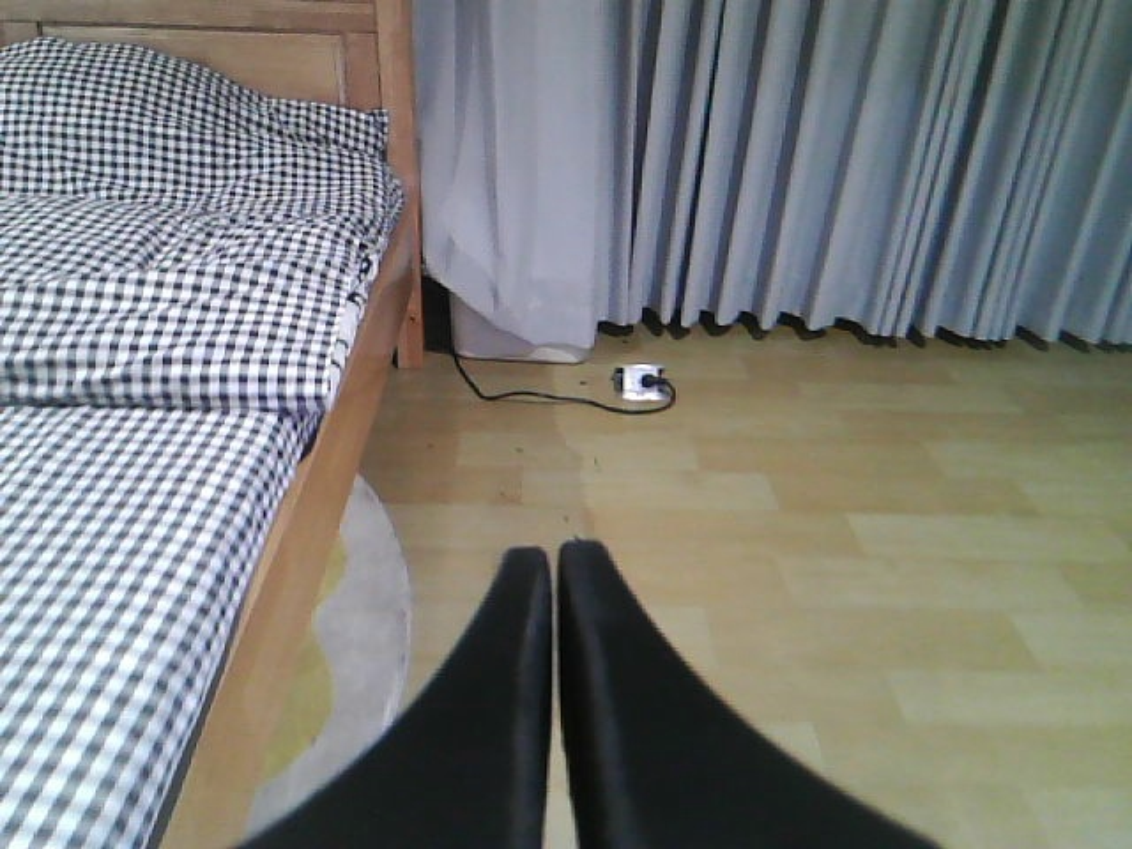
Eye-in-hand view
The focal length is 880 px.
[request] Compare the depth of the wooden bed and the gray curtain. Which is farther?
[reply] the gray curtain
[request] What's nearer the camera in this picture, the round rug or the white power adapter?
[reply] the round rug
